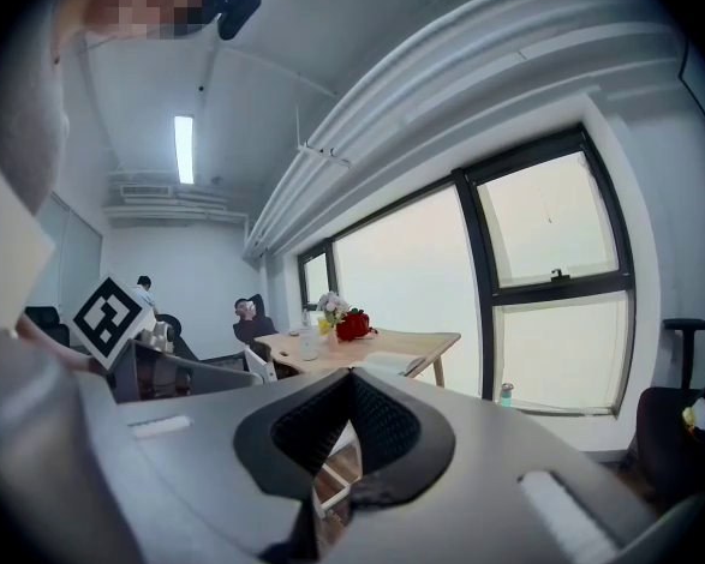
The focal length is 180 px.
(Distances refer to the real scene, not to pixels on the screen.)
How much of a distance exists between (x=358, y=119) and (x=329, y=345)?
52.32 inches

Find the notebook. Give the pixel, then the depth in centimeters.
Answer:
(390, 364), 62.5 centimeters

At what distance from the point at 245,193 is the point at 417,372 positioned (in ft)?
12.673

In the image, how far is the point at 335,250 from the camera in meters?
2.245

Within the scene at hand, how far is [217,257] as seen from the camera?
2.859m

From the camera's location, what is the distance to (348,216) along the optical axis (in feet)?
5.531

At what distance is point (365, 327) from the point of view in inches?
44.23

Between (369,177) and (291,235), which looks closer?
(369,177)

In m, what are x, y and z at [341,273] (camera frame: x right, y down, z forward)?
(-0.132, -0.110, 2.202)

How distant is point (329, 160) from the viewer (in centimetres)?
111.3

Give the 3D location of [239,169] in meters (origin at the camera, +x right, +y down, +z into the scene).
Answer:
(-1.799, -1.785, 2.328)

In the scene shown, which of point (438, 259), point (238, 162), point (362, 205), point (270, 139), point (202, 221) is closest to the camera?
point (438, 259)

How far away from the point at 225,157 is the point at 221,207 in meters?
0.945

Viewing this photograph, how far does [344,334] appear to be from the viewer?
1.078m

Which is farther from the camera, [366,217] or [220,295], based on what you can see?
[220,295]

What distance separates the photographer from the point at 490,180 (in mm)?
897

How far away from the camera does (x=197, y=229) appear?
2.646 meters

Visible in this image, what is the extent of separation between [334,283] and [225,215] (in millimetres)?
2439
